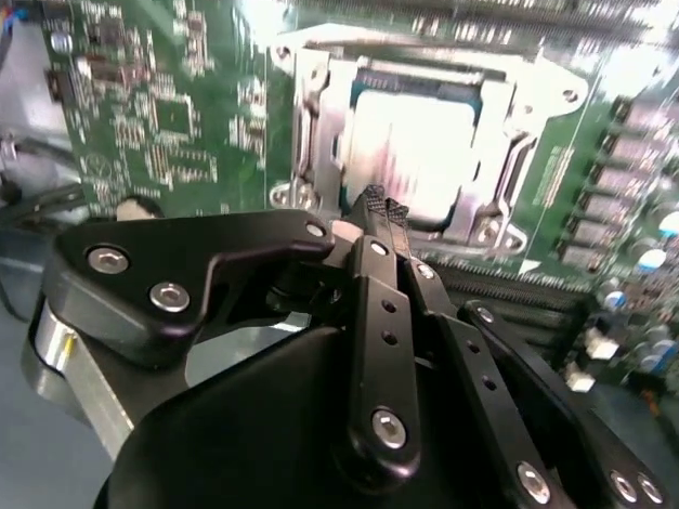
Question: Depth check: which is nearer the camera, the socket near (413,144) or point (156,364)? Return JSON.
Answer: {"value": "point (156,364)"}

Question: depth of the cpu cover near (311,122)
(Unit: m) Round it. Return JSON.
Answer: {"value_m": 0.15}

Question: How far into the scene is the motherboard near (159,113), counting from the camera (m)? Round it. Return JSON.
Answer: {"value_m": 0.17}

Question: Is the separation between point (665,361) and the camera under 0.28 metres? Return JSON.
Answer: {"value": true}

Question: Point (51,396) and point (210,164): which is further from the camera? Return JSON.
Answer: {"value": "point (210,164)"}

